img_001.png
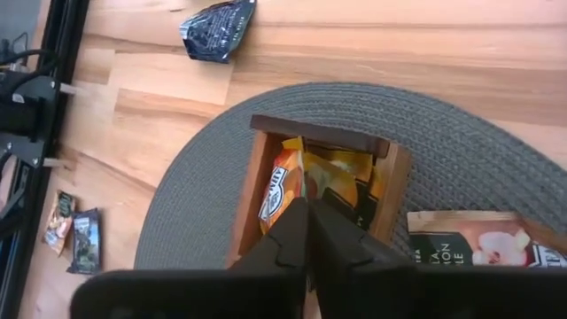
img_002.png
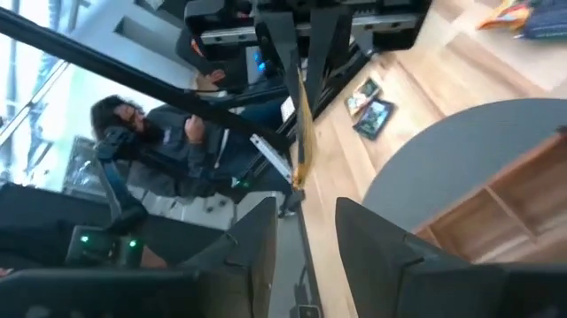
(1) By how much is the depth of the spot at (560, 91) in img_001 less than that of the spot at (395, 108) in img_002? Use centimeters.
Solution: 36.3 centimetres.
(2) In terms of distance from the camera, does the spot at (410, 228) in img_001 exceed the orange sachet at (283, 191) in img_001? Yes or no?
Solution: Yes.
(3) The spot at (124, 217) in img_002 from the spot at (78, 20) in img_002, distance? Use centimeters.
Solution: 527.8 centimetres.
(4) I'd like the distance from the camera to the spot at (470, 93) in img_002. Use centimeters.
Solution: 39.7 centimetres.
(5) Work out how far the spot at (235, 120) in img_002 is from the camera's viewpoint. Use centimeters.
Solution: 67.8 centimetres.
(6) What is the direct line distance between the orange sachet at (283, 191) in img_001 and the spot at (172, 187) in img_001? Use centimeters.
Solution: 17.6 centimetres.
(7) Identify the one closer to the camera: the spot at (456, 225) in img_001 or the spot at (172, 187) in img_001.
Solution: The spot at (456, 225) in img_001.
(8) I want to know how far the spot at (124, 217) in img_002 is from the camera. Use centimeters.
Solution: 57.6 centimetres.
